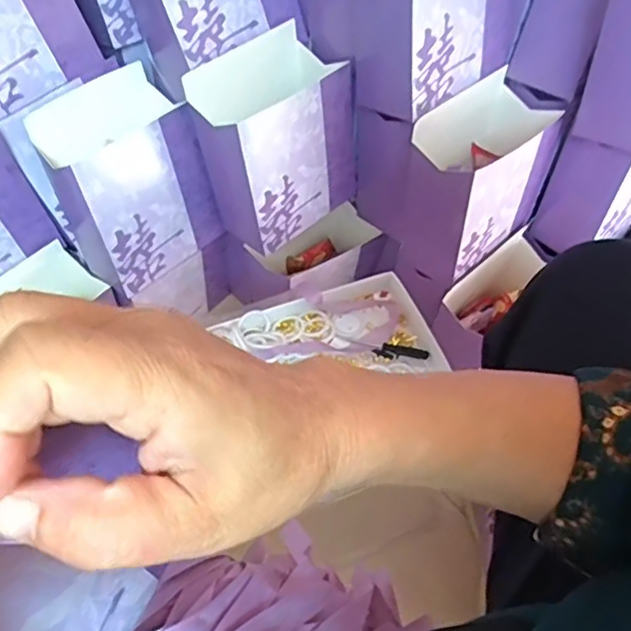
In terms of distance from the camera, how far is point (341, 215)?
27.42 inches

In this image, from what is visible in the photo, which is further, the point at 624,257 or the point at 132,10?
the point at 132,10

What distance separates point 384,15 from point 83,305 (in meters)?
0.386

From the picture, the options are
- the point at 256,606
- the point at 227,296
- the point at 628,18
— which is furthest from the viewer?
the point at 227,296

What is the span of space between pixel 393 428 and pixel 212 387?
3.18 inches

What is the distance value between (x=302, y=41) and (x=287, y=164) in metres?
0.110

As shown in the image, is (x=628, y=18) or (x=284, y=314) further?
(x=284, y=314)

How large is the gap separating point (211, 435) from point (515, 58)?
45.2 centimetres

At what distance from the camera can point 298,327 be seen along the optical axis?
1.928ft

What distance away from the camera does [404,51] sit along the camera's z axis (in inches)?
18.70

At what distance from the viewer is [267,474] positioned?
17.8 centimetres

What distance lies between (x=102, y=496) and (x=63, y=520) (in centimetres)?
1.0

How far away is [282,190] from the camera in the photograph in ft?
1.876

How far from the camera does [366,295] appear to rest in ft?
2.007

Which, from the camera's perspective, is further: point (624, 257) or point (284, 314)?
point (284, 314)

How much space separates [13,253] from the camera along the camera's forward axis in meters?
0.592

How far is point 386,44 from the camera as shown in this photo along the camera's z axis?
0.484m

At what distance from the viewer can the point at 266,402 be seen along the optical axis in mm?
181

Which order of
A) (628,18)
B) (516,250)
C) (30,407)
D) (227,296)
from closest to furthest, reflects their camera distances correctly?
(30,407)
(628,18)
(516,250)
(227,296)

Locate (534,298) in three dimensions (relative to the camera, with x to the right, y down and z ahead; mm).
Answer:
(152, -12, 425)

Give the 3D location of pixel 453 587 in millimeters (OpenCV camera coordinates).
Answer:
(143, 282, 633)

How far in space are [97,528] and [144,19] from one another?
0.486 m

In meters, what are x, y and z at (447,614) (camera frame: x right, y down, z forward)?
(0.136, 0.308, 0.630)
